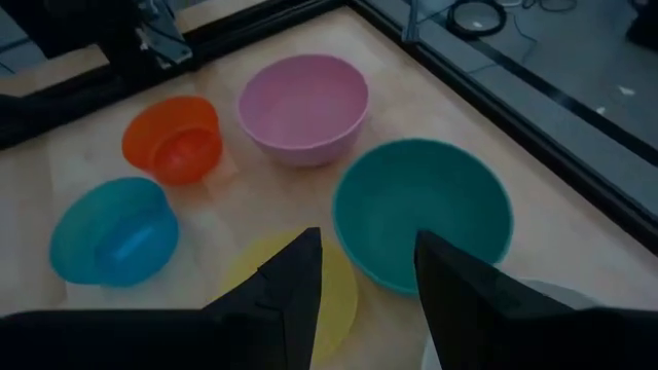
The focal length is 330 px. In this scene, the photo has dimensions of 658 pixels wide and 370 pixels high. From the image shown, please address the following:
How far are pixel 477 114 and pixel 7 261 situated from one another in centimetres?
58.5

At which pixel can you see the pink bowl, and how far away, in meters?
(303, 108), 0.432 meters

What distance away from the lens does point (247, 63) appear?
1.736 ft

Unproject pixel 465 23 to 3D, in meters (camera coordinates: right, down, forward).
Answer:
(0.667, -0.813, 1.653)

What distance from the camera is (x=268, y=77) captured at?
1.336 feet

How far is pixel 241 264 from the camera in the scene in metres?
0.303

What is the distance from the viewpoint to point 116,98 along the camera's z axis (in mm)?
504

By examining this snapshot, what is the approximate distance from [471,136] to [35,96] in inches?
24.60

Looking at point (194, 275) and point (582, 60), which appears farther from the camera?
point (582, 60)

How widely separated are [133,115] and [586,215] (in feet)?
1.934

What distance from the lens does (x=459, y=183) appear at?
32.3 centimetres

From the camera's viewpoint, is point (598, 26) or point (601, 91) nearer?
point (601, 91)

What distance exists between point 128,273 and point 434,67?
1.515 ft

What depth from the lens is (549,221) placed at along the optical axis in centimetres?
34.5

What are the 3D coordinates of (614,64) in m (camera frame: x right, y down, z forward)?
(1.229, -0.531, 1.438)

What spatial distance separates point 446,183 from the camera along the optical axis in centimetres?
33.2

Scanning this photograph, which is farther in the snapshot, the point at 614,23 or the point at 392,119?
the point at 614,23

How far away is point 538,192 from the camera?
0.364 m
